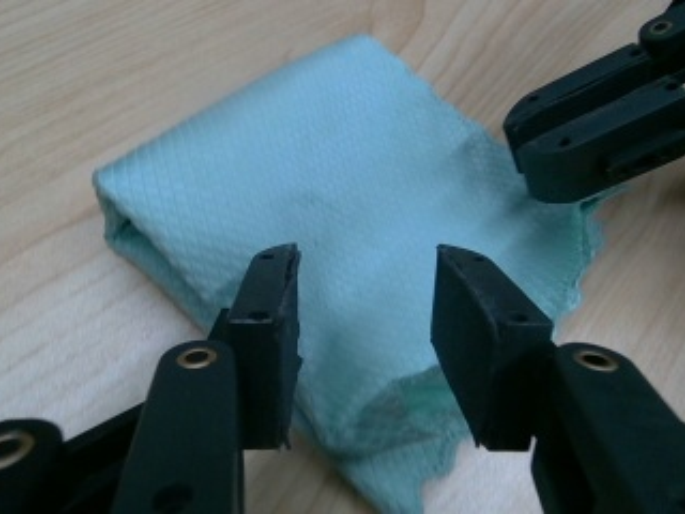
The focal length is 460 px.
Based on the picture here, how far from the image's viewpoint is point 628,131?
117 mm

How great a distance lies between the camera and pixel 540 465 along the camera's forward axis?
70mm

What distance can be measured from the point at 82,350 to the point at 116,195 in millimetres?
43

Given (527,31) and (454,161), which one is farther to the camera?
(527,31)

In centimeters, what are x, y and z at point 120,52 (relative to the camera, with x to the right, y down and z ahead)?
(-8.2, -7.6, 16.7)

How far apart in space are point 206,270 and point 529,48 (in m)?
0.193

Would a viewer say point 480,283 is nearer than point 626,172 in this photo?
Yes

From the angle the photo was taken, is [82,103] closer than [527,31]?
Yes

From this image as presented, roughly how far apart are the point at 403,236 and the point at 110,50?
0.422 feet

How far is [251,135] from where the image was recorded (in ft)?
0.457

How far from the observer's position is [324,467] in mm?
99

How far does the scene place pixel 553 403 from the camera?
67mm

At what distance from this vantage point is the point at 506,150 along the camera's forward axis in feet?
0.563

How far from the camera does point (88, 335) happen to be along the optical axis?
11.6cm

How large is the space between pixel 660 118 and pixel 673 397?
8.2cm

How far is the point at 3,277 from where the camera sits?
0.119 metres

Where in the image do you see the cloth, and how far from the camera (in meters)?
[347, 183], 0.145 meters

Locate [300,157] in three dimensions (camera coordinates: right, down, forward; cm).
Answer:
(-1.3, -3.0, 14.1)
